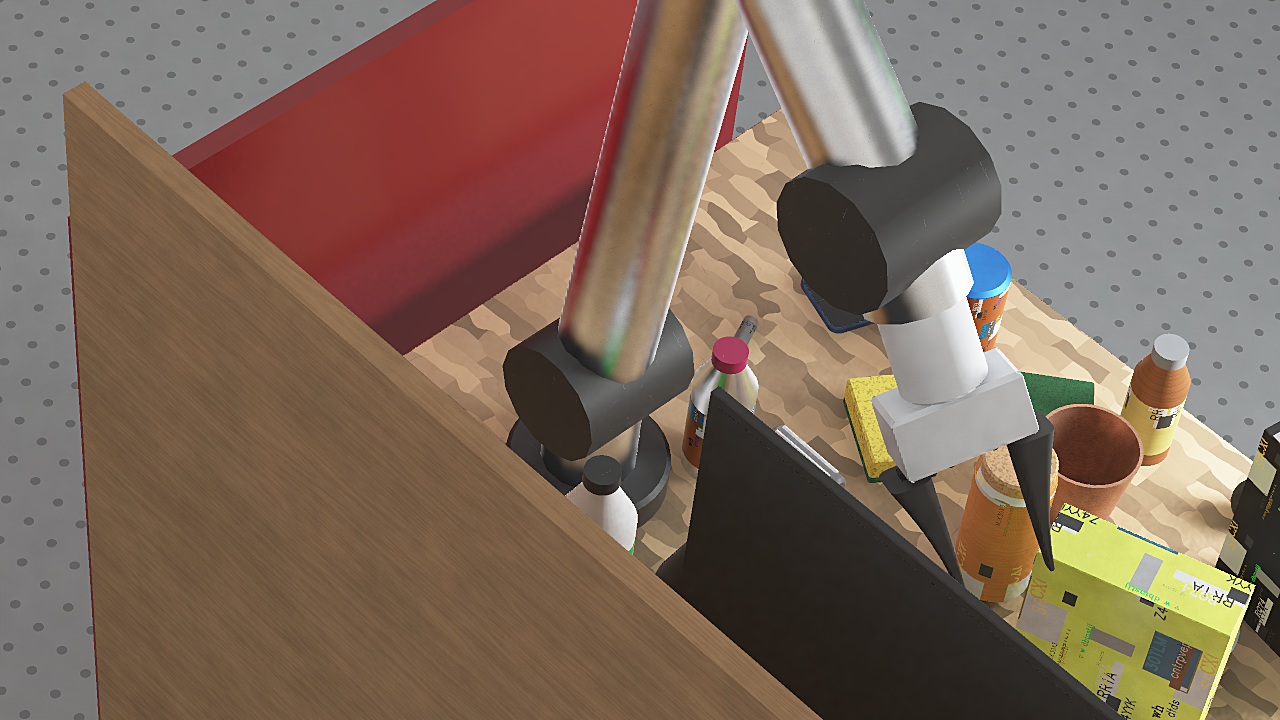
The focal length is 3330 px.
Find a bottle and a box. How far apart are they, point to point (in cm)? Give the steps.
Bottle: at (1158, 396), depth ≈ 281.8 cm
Box: at (1133, 618), depth ≈ 255.0 cm
Offset in the image plane ≈ 17.8 cm
Depth offset = 281.8 - 255.0 = 26.8 cm
Straight-line distance = √(offset in the image plane² + depth offset²) = √(17.8² + 26.8²) = 32.2 cm
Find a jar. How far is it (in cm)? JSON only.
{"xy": [998, 530], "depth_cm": 269.7}
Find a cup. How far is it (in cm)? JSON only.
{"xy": [1093, 458], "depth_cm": 284.6}
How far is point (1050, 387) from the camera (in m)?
2.89
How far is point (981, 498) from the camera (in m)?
2.69
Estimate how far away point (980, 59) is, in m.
4.44
